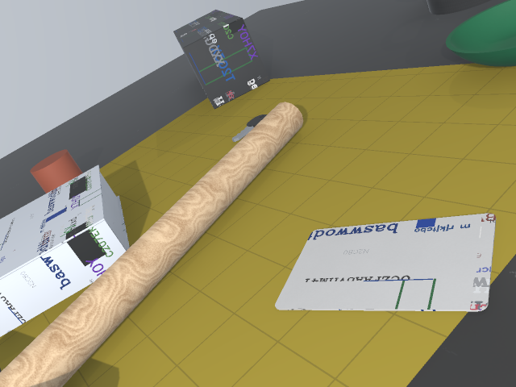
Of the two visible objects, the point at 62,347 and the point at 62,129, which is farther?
the point at 62,129

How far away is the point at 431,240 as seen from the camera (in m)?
0.208

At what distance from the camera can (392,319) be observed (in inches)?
7.18

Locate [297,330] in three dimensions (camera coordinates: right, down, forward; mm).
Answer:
(16, 55, 199)

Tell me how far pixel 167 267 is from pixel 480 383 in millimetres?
169

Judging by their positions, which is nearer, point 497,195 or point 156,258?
point 497,195

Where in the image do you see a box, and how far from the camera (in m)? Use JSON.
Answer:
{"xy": [222, 56], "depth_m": 0.514}

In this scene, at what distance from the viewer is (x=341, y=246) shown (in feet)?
0.759

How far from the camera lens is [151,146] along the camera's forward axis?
0.518 meters

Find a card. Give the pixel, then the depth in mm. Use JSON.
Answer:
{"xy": [395, 267], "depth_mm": 204}

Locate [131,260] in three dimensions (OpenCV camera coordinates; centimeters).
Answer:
(-6.6, 3.5, 26.0)

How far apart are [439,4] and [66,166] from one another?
392 millimetres

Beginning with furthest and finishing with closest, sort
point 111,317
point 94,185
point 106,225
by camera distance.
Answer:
point 94,185 → point 106,225 → point 111,317

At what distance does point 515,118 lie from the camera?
0.261 meters

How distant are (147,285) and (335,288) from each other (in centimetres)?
10.4

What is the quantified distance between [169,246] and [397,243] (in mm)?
123

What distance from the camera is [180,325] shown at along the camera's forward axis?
0.772 feet

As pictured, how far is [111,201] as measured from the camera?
0.384 m

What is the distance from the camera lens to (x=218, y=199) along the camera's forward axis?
0.300 metres
